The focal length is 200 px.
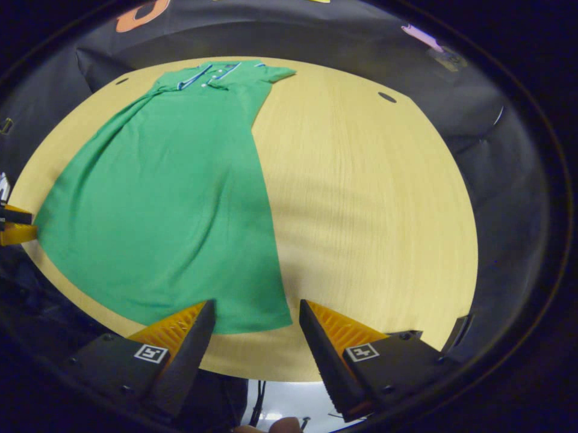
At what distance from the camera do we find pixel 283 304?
14.1 centimetres

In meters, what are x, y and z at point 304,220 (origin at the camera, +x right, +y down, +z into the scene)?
(0.015, 0.004, 0.175)

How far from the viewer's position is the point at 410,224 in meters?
0.196

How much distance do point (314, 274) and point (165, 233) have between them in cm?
13.7

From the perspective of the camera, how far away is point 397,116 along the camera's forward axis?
319 mm

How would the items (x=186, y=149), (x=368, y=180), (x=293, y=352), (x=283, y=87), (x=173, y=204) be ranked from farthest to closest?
(x=283, y=87) → (x=368, y=180) → (x=186, y=149) → (x=173, y=204) → (x=293, y=352)

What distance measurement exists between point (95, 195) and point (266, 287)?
0.227m

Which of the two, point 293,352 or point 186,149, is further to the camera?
point 186,149

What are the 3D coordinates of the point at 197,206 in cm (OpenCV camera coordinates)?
(-8.2, -1.1, 15.9)

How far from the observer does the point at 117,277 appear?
0.117 m

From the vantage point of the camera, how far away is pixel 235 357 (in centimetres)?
11.6

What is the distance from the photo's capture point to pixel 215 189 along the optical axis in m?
0.170

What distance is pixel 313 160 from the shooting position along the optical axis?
208 mm

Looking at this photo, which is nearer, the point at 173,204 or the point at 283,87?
the point at 173,204

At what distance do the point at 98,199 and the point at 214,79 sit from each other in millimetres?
322

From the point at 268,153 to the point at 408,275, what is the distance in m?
0.215

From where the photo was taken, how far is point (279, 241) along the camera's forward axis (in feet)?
0.533

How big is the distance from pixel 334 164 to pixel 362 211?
0.068 m

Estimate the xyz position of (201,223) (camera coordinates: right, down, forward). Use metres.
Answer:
(-0.074, 0.007, 0.154)

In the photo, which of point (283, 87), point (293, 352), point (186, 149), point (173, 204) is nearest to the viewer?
point (293, 352)

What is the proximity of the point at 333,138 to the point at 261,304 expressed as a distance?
232 mm

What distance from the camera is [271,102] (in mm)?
253
